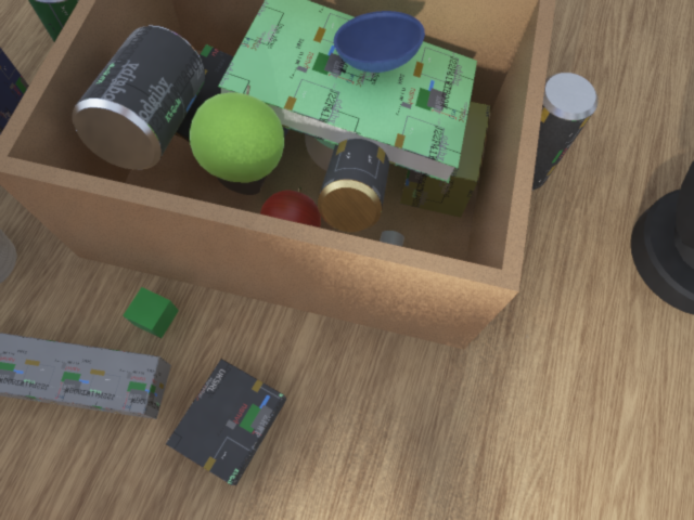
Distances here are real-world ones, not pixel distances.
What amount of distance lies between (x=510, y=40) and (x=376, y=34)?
134 mm

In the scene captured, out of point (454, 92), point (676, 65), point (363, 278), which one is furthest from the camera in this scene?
point (676, 65)

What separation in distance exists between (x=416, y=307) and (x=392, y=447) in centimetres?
13.9

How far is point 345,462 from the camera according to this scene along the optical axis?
0.495 metres

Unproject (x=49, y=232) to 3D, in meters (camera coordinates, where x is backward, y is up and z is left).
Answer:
(-0.574, 0.029, 0.310)

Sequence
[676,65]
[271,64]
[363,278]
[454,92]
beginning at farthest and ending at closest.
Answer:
[676,65] → [454,92] → [271,64] → [363,278]

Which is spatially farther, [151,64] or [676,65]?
[676,65]

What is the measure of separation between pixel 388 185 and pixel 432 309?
0.634 feet

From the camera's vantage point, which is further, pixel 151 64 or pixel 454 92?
pixel 454 92

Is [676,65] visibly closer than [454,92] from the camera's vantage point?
No

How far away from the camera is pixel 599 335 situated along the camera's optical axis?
1.795ft

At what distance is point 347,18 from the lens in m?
0.546

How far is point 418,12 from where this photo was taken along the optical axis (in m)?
0.541

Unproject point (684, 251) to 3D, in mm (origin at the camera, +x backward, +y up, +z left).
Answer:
(-538, 8, -329)

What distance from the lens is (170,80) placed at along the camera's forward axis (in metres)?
0.461

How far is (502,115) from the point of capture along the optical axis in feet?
1.806

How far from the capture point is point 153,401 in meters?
0.489

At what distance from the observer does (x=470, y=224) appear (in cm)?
58.7

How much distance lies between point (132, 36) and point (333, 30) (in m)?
0.183

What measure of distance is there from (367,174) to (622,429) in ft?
1.106

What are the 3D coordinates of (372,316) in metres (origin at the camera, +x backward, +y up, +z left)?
(-0.513, -0.053, -0.024)

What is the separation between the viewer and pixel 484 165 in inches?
23.58

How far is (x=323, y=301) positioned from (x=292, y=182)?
6.31 inches
